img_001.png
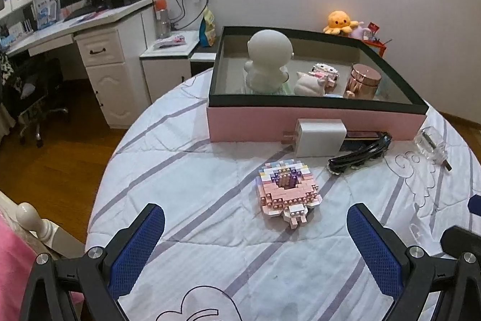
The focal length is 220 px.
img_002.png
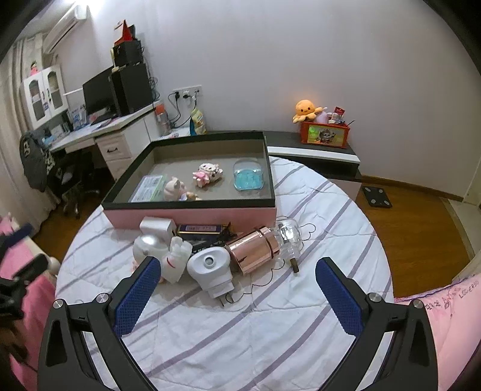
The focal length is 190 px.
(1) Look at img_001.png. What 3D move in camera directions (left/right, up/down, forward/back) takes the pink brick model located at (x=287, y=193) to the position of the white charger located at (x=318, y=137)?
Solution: right: 37 mm, then up: 45 mm, then forward: 41 mm
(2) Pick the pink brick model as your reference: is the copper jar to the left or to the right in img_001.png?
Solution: right
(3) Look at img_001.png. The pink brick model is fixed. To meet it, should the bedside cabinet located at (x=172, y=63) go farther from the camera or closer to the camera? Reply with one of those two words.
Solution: closer
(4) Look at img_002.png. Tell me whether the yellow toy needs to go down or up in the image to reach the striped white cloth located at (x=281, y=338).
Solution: down
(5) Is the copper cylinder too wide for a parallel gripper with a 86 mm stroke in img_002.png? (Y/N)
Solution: N
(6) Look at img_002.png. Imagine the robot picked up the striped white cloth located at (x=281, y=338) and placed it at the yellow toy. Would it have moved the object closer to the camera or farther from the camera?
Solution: farther
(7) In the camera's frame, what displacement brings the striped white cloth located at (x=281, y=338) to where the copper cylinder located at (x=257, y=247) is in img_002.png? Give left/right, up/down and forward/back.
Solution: left: 23 mm, then up: 91 mm, then forward: 49 mm
